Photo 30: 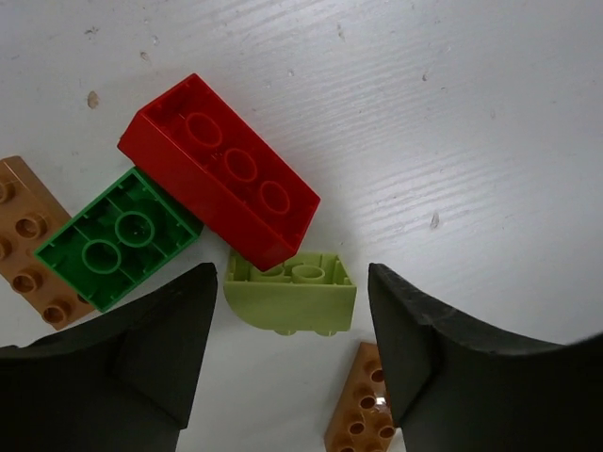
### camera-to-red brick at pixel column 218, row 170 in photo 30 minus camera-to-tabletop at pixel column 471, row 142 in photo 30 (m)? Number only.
-0.033

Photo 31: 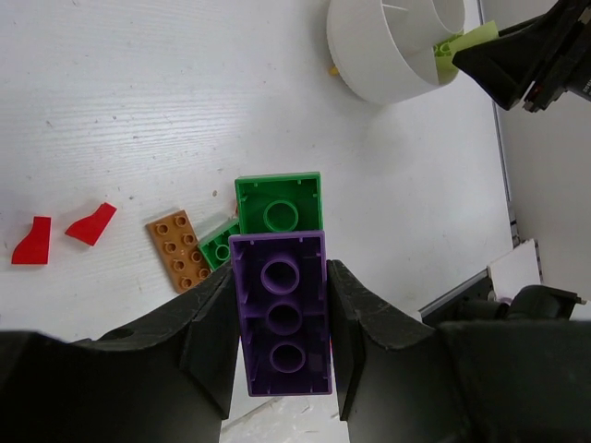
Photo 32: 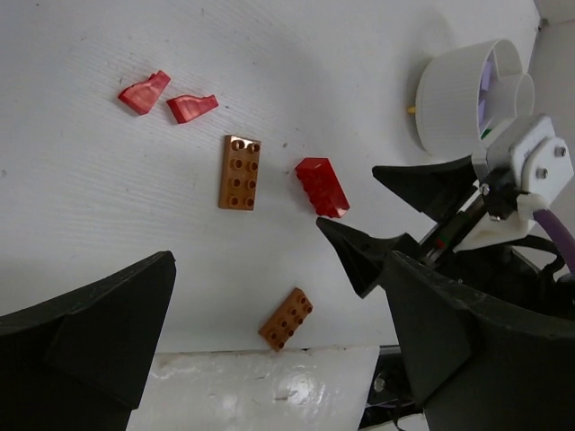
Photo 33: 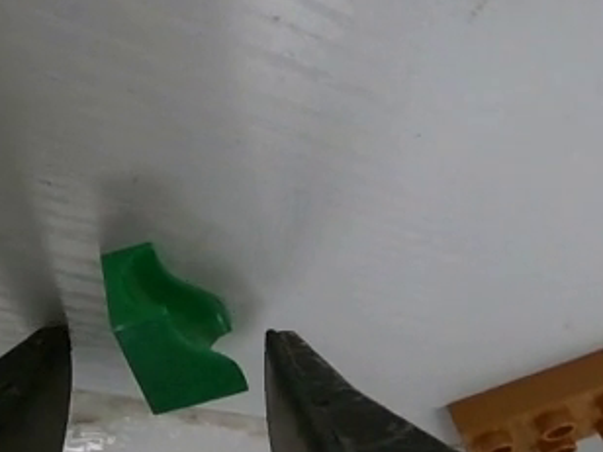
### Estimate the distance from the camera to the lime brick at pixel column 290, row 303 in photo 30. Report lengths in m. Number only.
0.133

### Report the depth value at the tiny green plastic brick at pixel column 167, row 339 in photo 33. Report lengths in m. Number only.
0.127

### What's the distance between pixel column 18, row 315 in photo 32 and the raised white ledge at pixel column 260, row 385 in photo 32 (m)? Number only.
0.322

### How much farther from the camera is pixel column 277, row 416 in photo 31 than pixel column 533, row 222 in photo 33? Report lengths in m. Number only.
0.199

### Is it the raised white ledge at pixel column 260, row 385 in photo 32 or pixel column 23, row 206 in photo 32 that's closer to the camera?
pixel column 23, row 206 in photo 32

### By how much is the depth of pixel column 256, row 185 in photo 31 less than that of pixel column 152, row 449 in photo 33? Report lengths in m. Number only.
0.047

